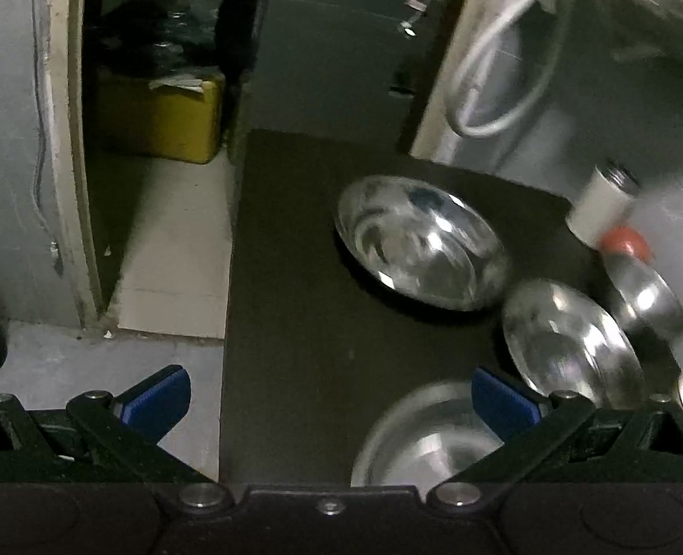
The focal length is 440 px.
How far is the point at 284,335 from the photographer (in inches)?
11.75

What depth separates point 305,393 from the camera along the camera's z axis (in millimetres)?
270

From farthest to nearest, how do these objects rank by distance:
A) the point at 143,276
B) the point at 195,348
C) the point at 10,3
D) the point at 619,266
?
the point at 143,276
the point at 195,348
the point at 10,3
the point at 619,266

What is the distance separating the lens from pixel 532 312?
361 millimetres

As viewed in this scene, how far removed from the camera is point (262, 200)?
39.9 cm

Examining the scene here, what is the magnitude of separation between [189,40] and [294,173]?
127.1 cm

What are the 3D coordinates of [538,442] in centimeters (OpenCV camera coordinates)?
(3.8, 3.2, 7.5)

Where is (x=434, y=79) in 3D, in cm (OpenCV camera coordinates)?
(18.6, -38.8, 78.5)

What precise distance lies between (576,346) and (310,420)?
261mm

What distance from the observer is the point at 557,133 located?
65.3 cm

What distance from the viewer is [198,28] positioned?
1.349 metres

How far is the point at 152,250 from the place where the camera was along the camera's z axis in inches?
51.98

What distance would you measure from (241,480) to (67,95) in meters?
0.764

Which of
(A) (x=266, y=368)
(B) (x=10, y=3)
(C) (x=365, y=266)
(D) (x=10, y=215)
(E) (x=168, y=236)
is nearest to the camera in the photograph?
(A) (x=266, y=368)

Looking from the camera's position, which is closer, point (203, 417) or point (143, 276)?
point (203, 417)

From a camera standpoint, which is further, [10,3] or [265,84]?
[265,84]

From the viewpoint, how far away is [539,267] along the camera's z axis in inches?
17.59

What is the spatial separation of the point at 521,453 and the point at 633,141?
23.75 inches

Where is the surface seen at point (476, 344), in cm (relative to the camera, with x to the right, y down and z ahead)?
(10.9, 5.4, 33.8)

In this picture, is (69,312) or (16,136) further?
(69,312)

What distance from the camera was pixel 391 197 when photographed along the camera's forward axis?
412 millimetres

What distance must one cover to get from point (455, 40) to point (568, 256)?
47.6 centimetres

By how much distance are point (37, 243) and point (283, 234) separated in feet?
2.644
